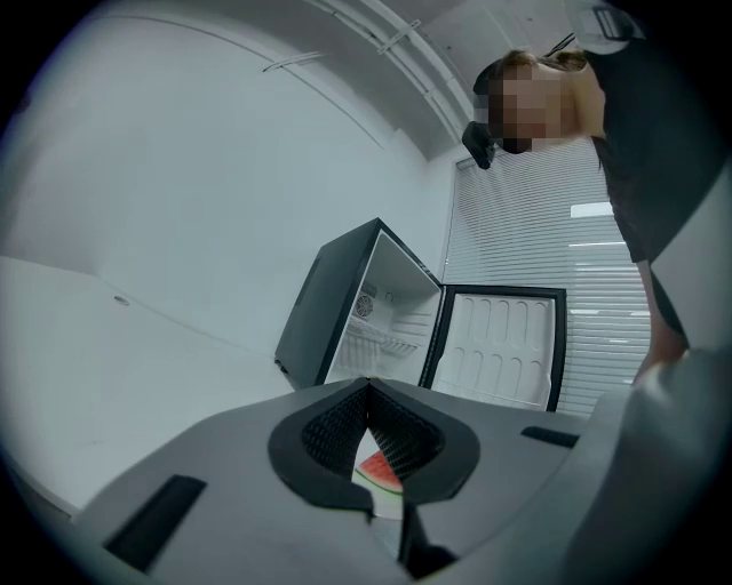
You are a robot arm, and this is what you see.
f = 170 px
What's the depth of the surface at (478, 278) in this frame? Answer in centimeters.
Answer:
66.7 cm
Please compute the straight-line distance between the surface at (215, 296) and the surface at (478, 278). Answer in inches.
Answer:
39.6 in
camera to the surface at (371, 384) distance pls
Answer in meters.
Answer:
0.096 m
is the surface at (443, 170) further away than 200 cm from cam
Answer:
no
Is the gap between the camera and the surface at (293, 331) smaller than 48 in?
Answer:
yes
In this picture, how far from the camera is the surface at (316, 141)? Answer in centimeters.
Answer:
68.7 cm
